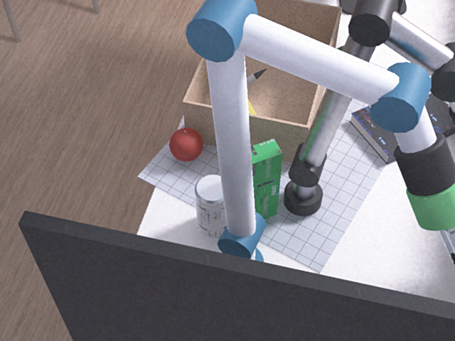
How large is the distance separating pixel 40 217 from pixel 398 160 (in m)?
0.466

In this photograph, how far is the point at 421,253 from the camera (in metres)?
1.256

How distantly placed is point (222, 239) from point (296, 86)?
0.545 m

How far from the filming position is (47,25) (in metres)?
2.988

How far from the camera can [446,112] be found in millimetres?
1437

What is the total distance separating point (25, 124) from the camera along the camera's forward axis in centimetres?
262.6

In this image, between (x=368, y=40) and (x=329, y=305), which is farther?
(x=368, y=40)

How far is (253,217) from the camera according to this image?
3.539 feet

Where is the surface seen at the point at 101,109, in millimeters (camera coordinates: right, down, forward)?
(-511, -246, 2673)

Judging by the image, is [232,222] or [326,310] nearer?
[326,310]

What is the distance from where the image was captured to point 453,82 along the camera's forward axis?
908 millimetres

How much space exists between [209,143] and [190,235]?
229 mm

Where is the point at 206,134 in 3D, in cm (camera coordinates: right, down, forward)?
(-4.4, -7.6, 139.3)

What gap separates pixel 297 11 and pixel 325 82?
77.8 cm

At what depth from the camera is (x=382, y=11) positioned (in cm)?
89.7

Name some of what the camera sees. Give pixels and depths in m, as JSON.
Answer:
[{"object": "can", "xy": [210, 206], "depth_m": 1.188}]

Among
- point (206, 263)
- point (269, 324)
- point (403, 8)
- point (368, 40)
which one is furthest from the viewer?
point (403, 8)

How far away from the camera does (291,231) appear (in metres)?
1.284
